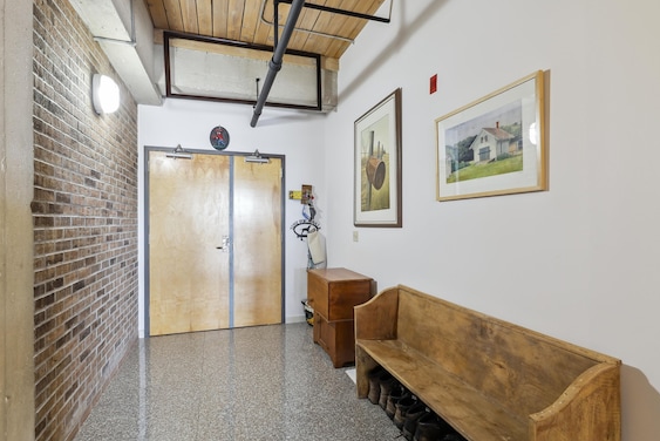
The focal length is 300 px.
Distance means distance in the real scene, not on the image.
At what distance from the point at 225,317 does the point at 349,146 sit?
8.42 ft

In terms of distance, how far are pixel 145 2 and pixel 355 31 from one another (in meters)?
2.05

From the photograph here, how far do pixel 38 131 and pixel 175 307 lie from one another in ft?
8.40

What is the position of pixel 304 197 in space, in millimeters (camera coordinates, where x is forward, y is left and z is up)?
(4010, 352, 297)

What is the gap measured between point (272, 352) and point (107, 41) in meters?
3.05

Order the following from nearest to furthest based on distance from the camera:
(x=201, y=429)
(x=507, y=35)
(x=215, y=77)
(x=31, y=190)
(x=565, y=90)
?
(x=31, y=190)
(x=565, y=90)
(x=507, y=35)
(x=201, y=429)
(x=215, y=77)

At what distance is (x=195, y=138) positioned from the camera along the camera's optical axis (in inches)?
142

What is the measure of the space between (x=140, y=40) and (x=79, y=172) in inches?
54.0

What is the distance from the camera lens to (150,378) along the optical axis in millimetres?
2527

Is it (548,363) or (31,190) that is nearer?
(31,190)

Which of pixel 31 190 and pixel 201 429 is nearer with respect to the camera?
pixel 31 190

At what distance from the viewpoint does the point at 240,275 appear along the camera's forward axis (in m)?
3.79

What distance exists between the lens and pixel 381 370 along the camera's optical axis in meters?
2.34

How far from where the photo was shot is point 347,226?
3.56 metres

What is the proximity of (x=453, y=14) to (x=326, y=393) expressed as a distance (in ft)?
9.13

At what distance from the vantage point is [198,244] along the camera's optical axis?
3635mm

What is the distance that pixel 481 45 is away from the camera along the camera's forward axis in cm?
176

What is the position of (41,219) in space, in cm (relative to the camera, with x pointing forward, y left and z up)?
(152, 151, 0)

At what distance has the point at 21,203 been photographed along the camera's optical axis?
3.43 feet

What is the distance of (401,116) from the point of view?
8.26 ft

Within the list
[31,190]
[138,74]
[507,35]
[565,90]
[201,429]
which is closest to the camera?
[31,190]

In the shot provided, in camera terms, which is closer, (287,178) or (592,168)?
(592,168)

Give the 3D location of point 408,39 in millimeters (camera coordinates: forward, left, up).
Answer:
(2442, -611, 1424)
